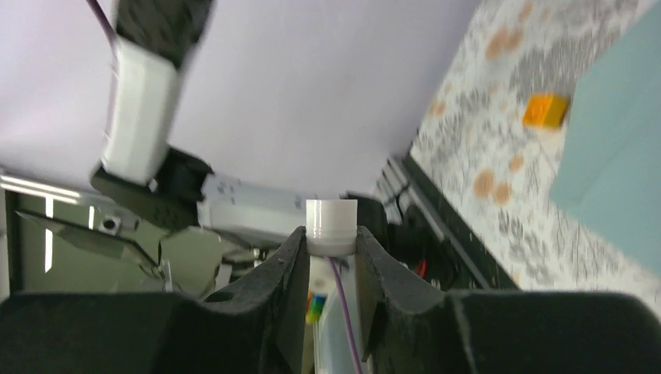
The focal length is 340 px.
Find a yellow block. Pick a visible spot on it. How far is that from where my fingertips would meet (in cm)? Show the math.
Where the fingertips would meet: at (331, 232), depth ≈ 14.9 cm
Yellow block: at (547, 105), depth ≈ 33.9 cm
Forward = object depth − fingertip depth = 33.9 − 14.9 = 19.0 cm
Right of the fingertips ≈ 21.8 cm
Down from the fingertips ≈ -10.5 cm
Distance = √(forward² + right² + down²) = √(19.0² + 21.8² + (-10.5)²) = 30.8 cm
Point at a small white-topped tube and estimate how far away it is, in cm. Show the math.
Location: (331, 214)
Edges: (331, 200), (331, 256)
Span in pixels = 256 − 200 = 56 px
Real span ≈ 2.1 cm
Depth = focal length × real span / span in pixels = 340 × 2.1 / 56 = 12.8 cm
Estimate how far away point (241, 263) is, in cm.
83.1
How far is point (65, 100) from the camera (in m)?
0.68
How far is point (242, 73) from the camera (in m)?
0.69
